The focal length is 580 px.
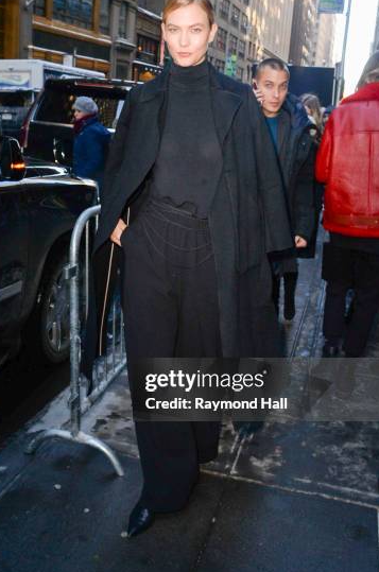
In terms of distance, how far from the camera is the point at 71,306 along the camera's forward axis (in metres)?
3.00

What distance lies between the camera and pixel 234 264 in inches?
97.0

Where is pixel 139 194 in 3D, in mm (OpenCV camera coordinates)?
(-218, -398, 2536)

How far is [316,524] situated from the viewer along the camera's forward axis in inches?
106

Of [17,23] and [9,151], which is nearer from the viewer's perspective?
[9,151]

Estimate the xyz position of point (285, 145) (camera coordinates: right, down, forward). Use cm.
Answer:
(68, -100, 416)

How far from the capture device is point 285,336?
5051 millimetres

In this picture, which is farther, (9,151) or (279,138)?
(279,138)

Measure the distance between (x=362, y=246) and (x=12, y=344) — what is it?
239cm

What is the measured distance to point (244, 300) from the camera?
8.70 feet

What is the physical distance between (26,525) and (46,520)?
0.09 meters

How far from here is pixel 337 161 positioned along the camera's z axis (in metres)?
3.59

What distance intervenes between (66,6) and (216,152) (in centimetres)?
3100

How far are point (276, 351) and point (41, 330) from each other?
6.74 ft

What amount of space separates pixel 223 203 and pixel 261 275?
16.9 inches

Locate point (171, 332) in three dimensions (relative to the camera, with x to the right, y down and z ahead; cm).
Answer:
(-8, 21, 265)

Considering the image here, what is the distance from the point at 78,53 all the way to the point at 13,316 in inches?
1195

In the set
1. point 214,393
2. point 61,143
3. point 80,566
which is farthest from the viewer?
point 61,143

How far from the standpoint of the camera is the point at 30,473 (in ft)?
9.71

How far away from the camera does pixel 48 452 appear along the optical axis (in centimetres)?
316

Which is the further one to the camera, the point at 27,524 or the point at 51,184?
the point at 51,184

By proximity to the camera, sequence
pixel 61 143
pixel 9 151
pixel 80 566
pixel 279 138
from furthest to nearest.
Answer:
pixel 61 143 > pixel 279 138 > pixel 9 151 > pixel 80 566

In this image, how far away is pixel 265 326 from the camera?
2742 millimetres
